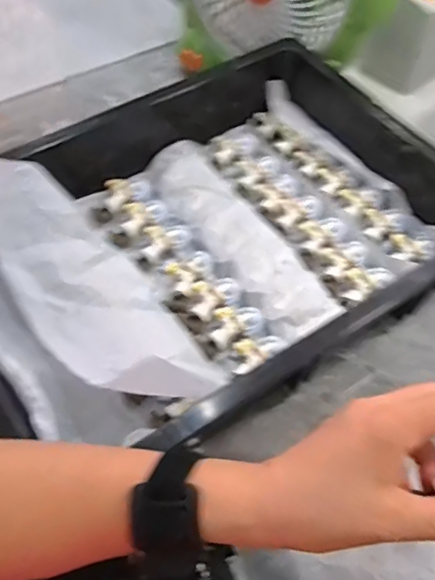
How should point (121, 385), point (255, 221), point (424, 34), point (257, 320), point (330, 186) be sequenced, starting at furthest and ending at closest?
point (424, 34) → point (330, 186) → point (255, 221) → point (257, 320) → point (121, 385)

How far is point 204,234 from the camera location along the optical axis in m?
0.509

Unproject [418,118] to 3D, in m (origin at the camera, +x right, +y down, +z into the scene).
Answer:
(0.235, -0.200, 0.670)

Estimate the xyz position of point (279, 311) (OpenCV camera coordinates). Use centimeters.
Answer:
(5.3, 1.9, 46.5)

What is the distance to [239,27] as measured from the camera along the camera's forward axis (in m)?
0.656

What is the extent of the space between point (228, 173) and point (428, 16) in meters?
0.273

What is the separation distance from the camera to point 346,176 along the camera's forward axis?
0.564 meters

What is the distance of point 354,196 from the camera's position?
558mm

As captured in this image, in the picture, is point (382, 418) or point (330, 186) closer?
point (382, 418)

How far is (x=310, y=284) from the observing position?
0.486 m

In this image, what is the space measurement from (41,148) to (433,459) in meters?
0.394

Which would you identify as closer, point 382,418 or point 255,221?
point 382,418

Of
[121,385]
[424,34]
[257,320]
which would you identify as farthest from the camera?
[424,34]

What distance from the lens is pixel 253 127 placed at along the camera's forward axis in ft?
1.938

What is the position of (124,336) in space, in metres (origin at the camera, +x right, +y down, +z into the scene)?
(-0.073, 0.037, 0.423)

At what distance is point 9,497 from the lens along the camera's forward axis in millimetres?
267

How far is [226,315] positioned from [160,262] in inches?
3.33

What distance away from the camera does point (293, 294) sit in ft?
1.570

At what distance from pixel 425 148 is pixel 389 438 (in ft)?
1.069

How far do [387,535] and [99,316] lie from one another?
266 mm

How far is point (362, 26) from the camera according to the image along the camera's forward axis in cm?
54.6

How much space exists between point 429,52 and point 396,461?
556 millimetres

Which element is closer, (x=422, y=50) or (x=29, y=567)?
(x=29, y=567)
